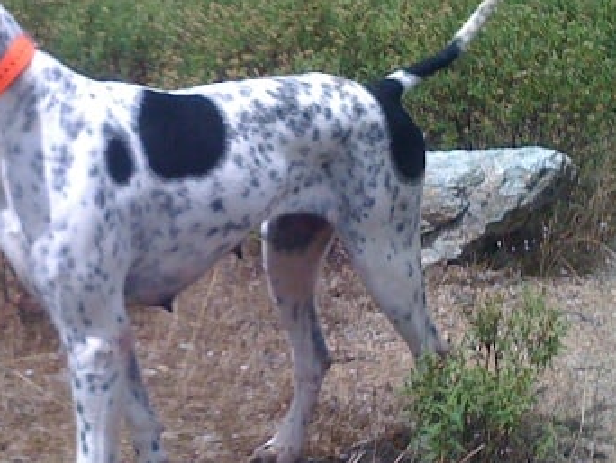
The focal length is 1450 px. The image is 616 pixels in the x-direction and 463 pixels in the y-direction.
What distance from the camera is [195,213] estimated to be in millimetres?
3952

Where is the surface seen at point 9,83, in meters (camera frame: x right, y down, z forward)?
(-0.77, -0.38, 3.66)

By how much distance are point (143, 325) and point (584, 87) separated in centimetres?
296

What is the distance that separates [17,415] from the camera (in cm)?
498

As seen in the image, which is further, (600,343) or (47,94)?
(600,343)

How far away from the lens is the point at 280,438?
15.3 feet

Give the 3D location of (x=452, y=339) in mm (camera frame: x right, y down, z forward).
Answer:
(576, 430, 5875)

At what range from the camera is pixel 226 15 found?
27.5 feet

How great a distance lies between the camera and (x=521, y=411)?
442 cm

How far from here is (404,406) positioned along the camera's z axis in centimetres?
492

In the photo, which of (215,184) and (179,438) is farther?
(179,438)

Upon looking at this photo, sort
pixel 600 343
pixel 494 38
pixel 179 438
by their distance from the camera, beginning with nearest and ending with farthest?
pixel 179 438 < pixel 600 343 < pixel 494 38

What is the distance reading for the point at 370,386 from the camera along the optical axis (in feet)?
17.7

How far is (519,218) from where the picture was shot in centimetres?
678

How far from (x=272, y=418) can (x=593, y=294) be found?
1934 mm

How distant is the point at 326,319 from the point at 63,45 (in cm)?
294

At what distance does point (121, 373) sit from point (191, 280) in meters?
0.36

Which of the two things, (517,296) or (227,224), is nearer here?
(227,224)

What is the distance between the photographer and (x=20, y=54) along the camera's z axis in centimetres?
368

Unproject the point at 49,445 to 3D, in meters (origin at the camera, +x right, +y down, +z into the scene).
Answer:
(-0.85, 0.70, 4.73)

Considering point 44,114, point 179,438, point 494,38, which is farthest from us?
point 494,38

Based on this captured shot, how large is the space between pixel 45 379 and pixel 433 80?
10.5 feet

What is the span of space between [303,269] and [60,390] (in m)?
1.12
